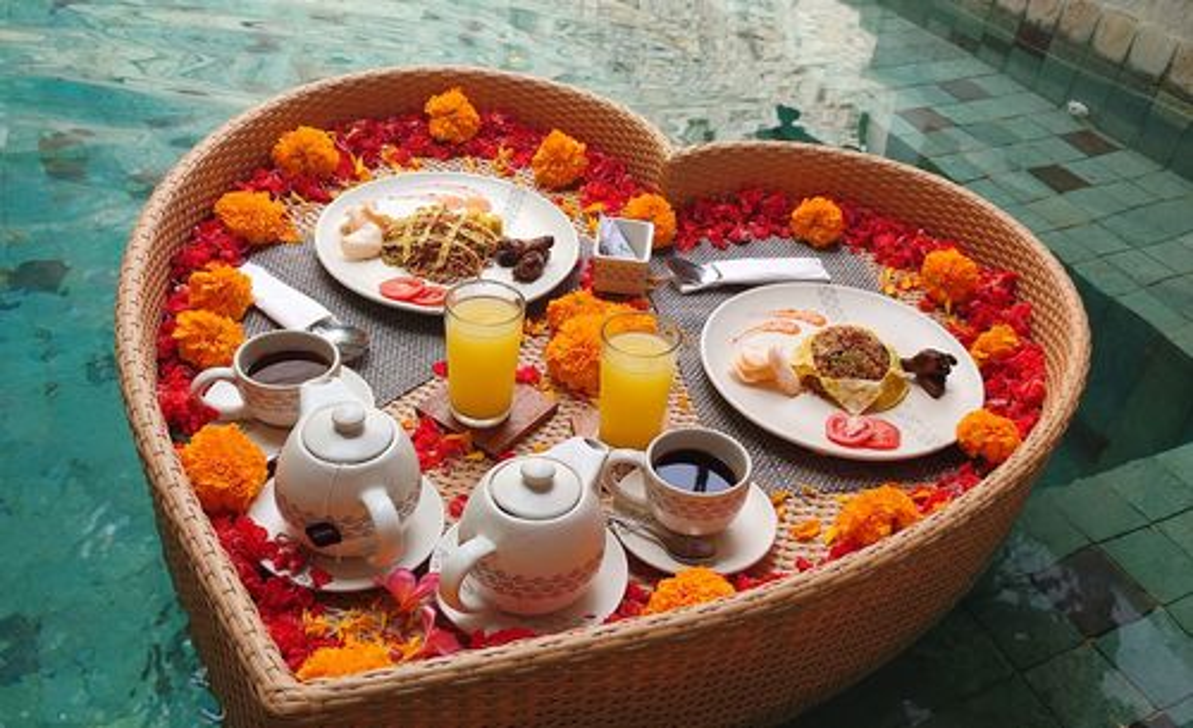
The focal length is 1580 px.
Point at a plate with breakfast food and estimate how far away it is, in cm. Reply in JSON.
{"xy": [841, 371], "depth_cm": 149.7}
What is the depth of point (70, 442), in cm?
181.4
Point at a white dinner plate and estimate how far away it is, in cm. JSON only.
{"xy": [817, 409], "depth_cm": 148.1}
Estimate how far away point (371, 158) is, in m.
1.834
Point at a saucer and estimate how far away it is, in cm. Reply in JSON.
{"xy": [356, 564], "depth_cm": 127.7}
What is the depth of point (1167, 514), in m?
1.828
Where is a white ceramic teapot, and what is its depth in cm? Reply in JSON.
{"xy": [347, 476], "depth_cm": 121.9}
